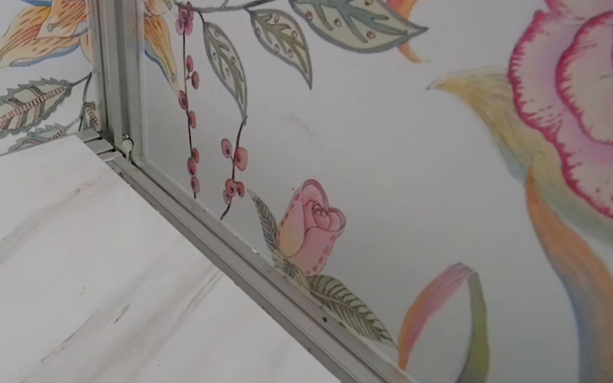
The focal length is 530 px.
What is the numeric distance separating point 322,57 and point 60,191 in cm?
20.8

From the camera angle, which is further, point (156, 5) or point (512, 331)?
point (156, 5)

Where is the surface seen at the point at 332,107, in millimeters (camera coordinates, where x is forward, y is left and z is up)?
(341, -10, 45)

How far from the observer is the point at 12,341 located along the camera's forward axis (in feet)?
0.819

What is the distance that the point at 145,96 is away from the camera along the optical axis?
19.90 inches

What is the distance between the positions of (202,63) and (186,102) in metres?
0.042

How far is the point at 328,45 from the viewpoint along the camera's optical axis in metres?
0.333

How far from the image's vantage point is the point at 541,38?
0.846 feet

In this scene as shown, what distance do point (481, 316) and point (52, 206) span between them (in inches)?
10.96

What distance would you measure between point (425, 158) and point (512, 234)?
0.174 ft

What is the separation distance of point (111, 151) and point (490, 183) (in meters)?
0.329

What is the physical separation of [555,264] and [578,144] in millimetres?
49

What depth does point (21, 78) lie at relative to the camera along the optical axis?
0.455 m

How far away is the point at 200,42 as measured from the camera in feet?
1.374

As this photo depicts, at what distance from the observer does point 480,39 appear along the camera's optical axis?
10.81 inches

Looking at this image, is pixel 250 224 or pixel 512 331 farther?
pixel 250 224

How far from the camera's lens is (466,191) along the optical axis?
0.294 m

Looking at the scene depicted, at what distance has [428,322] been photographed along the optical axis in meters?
0.328

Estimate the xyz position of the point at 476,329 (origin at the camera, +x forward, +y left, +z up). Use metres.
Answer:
(0.308, -0.081, -0.068)

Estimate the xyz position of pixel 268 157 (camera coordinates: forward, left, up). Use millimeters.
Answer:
(393, 31, 23)
